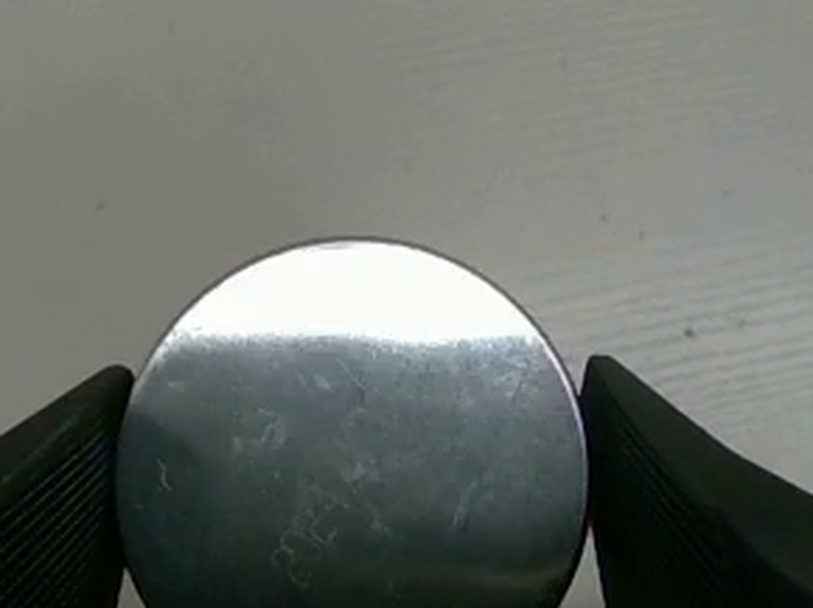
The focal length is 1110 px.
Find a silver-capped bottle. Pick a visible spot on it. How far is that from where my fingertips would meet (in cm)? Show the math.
Where the fingertips would meet: at (360, 388), depth ≈ 14.9 cm
Silver-capped bottle: at (351, 404), depth ≈ 13.2 cm
Ahead = object depth - fingertip depth = 13.2 - 14.9 = -1.7 cm
Right of the fingertips ≈ 0.0 cm
Down from the fingertips ≈ 0.0 cm
Straight-line distance = sqrt(ahead^2 + right^2 + down^2) = sqrt((-1.7)^2 + 0.0^2 + 0.0^2) = 1.7 cm
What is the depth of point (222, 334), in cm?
13.5
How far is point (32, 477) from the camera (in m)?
0.106
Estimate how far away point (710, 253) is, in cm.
29.2
